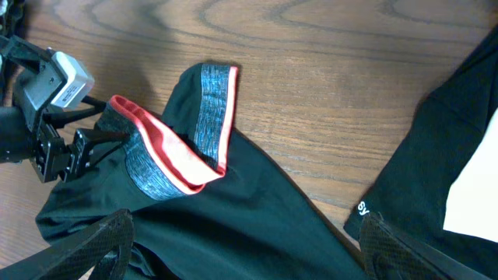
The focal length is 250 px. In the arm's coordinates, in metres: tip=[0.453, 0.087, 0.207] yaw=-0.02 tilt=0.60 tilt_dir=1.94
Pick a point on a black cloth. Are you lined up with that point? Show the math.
Black cloth: at (257, 225)
Going straight down, the gripper lands at: (292, 189)
Gap right in the picture ≈ -0.043 m
Gap up in the picture ≈ -0.044 m
Picture right, in the arm's axes = (cos(yaw), sin(yaw)) = (cos(-0.02), sin(-0.02)) = (1.000, -0.020)
Picture up, in the arm's axes = (-sin(yaw), cos(yaw)) = (0.020, 1.000)
Move = gap right × picture right + gap up × picture up = -0.043 × (1.000, -0.020) + (-0.044) × (0.020, 1.000) = (-0.044, -0.043) m
Target = tip + move = (0.453, 0.087) + (-0.044, -0.043) = (0.409, 0.044) m
Length of the move = √((-0.044)² + (-0.043)²) = 0.062 m
Lined up (within 0.02 m)? 0.062 ≥ 0.02, so no
